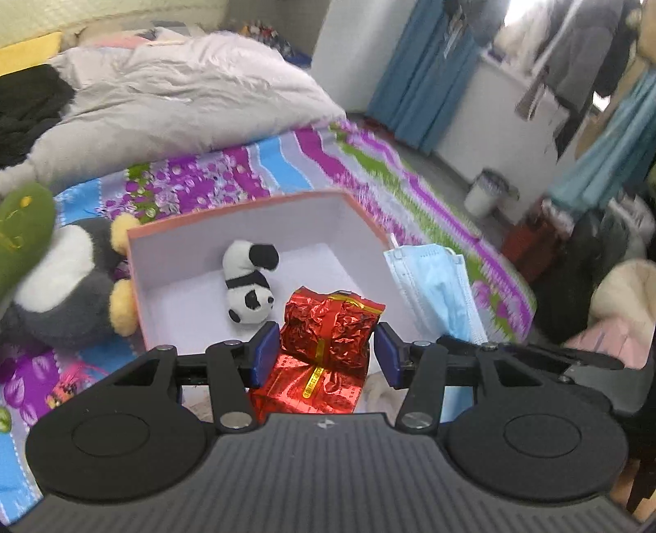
How much is the distance from the point at (261, 346) to the point at (497, 130) (centimetres)? Leave out the unit. Answer: 222.6
The point at (510, 27) closer than 50 centimeters to the lens? Reply YES or NO. Answer: NO
Compare the point at (417, 388) with the point at (261, 346): which one is closer to the camera? Answer: point at (417, 388)
Given 300 centimeters, is the point at (497, 130) nearer the camera than that? Reply YES or NO. Answer: YES
Work out how far the point at (544, 228) is from the camera's viewpoint. (in centimetres) Leave out the unit. Answer: 124.6
The point at (431, 436) to the point at (417, 388), how far (centimetres)? Leave out the unit. Answer: 1.9
Need depth of the point at (431, 436) from the camera. (in centimetres) Leave out the unit. Answer: 5.6
